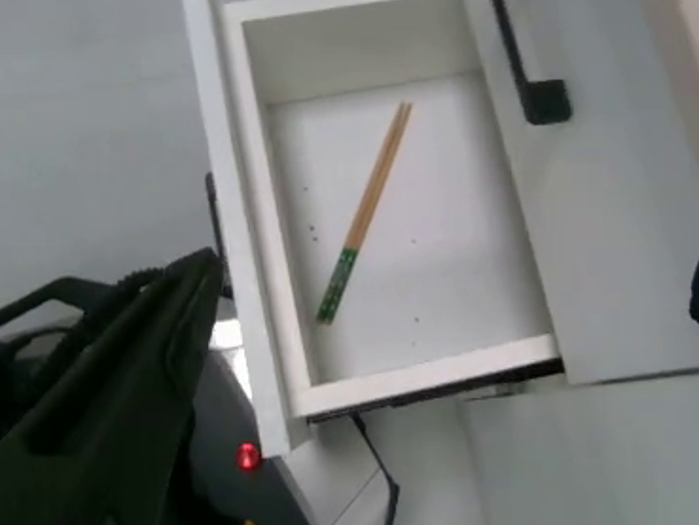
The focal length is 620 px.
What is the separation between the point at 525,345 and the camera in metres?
0.431

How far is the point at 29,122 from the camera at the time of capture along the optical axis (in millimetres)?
1050

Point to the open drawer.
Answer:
(459, 169)

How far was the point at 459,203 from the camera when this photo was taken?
598 millimetres

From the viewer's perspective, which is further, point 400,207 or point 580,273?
point 400,207

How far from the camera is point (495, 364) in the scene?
42.9cm

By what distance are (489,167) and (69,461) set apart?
1.859 ft

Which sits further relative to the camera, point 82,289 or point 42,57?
point 42,57

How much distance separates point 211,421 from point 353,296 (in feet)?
0.809

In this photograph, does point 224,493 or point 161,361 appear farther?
point 224,493

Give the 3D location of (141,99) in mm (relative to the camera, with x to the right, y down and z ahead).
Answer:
(-334, -262, 1043)

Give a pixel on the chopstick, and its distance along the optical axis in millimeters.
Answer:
(366, 209), 601 millimeters

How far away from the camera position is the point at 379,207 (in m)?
0.602

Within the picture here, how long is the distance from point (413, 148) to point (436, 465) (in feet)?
1.623

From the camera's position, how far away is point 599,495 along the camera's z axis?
369mm

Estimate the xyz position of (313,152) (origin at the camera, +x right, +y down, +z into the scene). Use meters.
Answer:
(-0.034, -0.108, 0.618)

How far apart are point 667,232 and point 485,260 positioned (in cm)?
34.7

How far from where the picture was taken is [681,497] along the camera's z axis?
0.264 metres

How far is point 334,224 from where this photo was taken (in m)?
0.602
